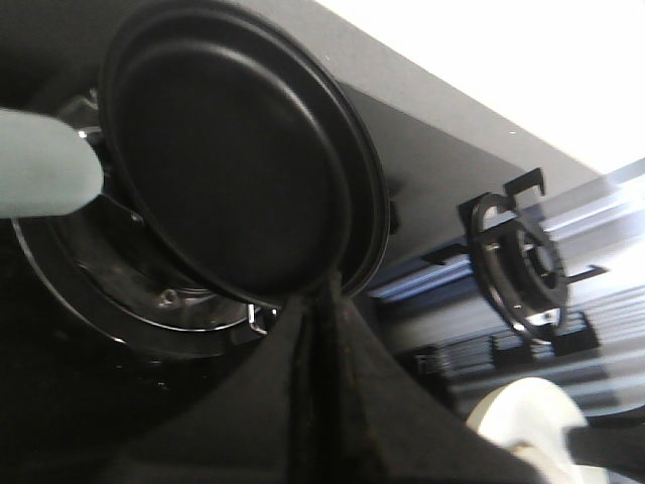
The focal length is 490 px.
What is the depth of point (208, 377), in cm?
26.9
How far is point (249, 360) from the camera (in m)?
0.088
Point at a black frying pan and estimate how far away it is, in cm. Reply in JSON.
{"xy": [247, 161], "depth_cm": 27.5}
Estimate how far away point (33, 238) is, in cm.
22.8
